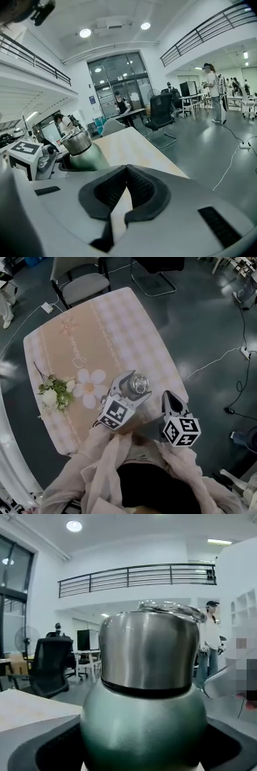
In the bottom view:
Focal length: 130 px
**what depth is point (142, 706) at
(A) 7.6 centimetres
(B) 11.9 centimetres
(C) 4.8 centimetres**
A

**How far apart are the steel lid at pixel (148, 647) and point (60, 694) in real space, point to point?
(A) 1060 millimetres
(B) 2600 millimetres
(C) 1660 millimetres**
B

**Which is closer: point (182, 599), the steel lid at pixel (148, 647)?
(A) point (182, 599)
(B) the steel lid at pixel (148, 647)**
B

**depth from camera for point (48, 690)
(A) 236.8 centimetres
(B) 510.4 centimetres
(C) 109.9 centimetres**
C

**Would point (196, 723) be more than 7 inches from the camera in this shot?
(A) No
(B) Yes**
A

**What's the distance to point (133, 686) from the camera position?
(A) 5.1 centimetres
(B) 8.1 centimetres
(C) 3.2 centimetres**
B

